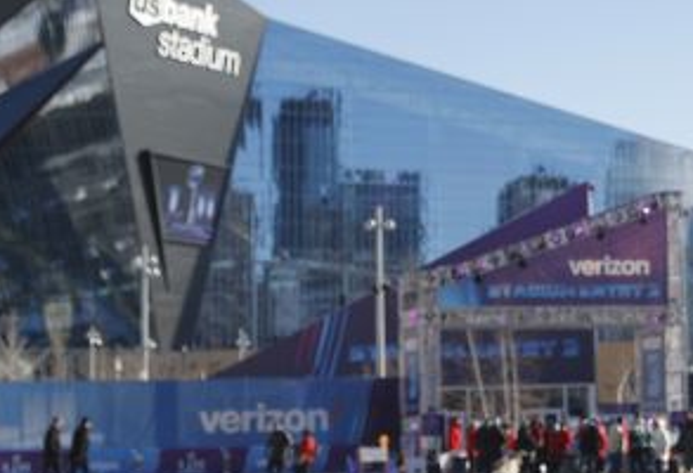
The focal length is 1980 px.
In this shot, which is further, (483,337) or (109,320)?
(109,320)

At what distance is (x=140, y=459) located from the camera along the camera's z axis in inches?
1671

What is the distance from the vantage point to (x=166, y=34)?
79.8 metres

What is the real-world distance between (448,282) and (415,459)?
3.81m

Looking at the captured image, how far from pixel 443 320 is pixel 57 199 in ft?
128

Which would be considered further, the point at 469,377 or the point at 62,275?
the point at 62,275

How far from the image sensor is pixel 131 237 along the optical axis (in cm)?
7892

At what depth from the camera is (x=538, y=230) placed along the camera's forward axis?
65.4 metres

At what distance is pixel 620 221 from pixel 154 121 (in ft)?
132

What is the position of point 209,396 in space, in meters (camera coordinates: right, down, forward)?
(-2.98, 3.47, 43.06)

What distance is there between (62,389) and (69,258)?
37.2 m

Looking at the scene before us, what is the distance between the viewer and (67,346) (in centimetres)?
7922

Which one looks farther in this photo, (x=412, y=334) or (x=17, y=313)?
(x=17, y=313)

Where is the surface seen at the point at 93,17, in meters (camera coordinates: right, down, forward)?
(-9.72, -8.41, 76.62)

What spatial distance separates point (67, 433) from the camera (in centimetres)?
4211

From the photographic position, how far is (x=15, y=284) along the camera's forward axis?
261ft

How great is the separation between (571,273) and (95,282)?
3996 cm

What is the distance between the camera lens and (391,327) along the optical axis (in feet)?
207

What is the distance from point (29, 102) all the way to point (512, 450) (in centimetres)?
4184

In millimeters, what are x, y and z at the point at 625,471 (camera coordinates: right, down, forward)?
(5449, 4596, 38385)

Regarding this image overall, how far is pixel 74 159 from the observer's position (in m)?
77.7
